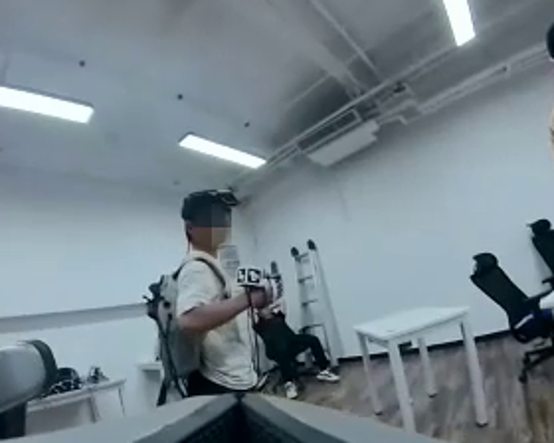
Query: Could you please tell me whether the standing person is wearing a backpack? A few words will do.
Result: Yes, they are wearing one.
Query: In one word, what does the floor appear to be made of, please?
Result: Wood
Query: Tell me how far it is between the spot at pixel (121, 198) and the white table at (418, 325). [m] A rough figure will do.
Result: 3.2
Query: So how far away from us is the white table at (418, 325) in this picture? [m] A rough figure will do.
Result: 1.5
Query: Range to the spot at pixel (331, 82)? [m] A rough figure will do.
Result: 3.2
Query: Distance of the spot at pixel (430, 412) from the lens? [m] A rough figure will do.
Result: 1.7
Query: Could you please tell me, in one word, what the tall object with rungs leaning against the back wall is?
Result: Ladder
